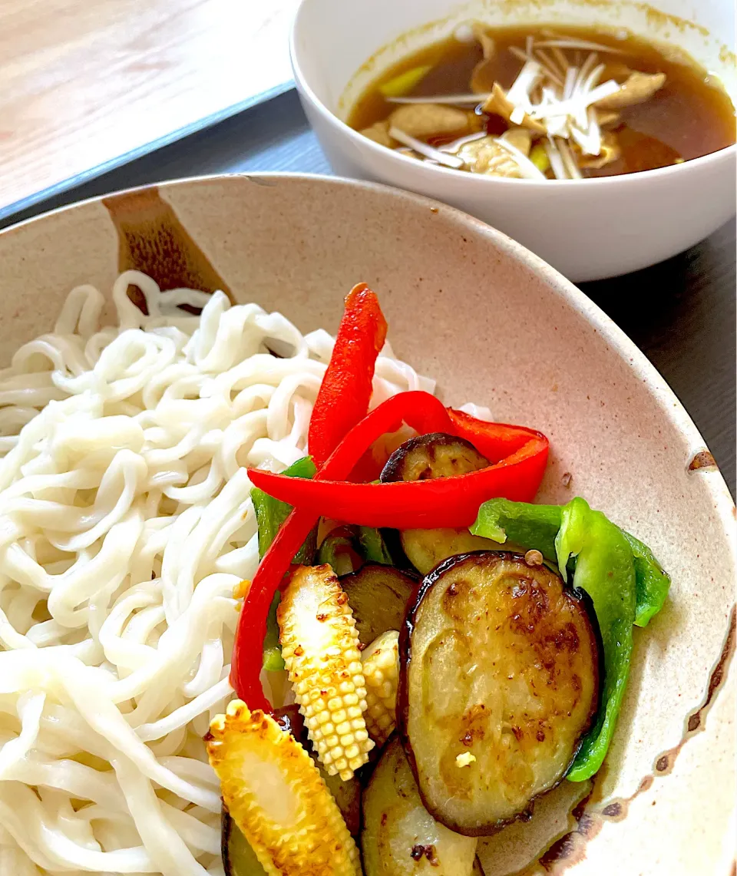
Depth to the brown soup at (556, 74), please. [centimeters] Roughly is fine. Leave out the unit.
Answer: 41
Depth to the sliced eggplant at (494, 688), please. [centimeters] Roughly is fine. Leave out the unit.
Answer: 26
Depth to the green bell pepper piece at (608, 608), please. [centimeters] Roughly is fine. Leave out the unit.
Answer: 28
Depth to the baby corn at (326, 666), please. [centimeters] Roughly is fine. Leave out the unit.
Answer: 27
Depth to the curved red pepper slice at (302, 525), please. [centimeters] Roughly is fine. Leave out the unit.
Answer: 29
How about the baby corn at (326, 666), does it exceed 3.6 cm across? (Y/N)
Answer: N
